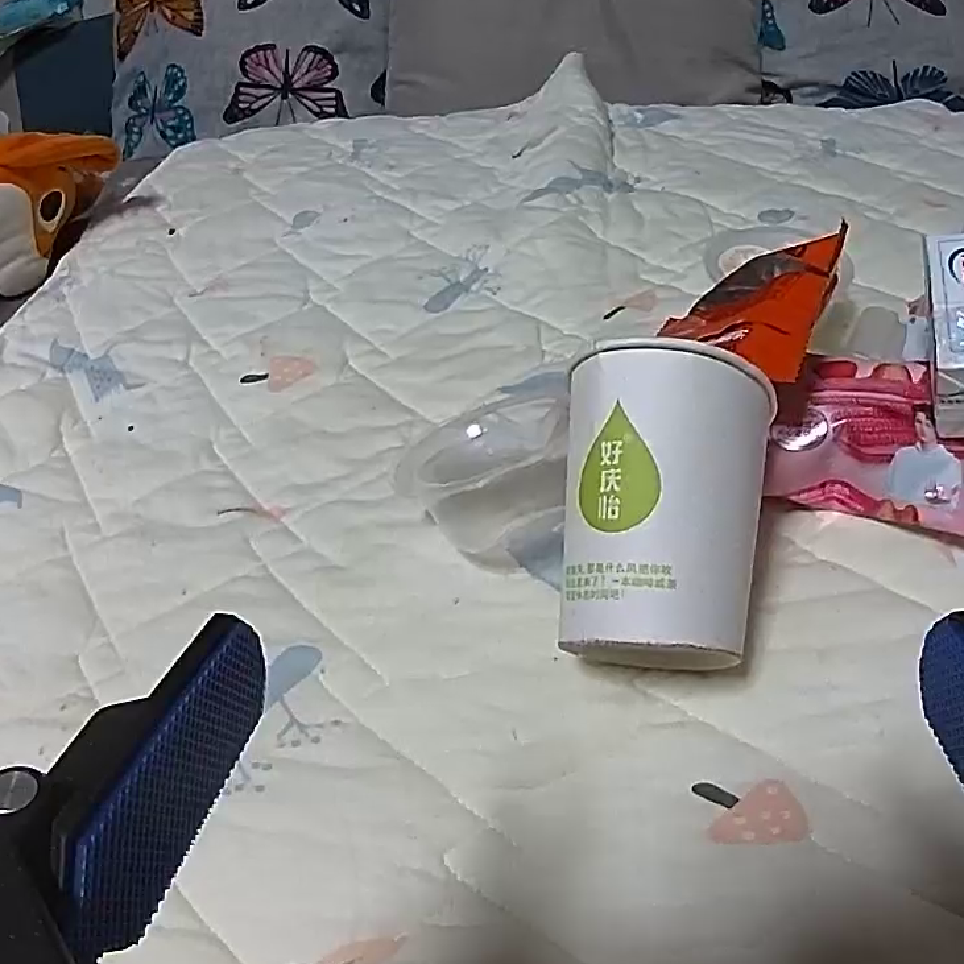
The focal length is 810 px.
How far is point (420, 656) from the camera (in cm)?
24.6
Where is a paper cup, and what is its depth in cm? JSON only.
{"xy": [670, 420], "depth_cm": 21.7}
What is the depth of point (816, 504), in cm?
28.5
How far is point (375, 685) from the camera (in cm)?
23.7
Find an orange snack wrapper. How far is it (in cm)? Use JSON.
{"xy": [766, 307], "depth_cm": 27.9}
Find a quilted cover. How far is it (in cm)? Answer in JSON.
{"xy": [458, 938], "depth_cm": 17.3}
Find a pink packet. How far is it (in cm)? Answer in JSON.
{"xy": [853, 443], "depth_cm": 26.8}
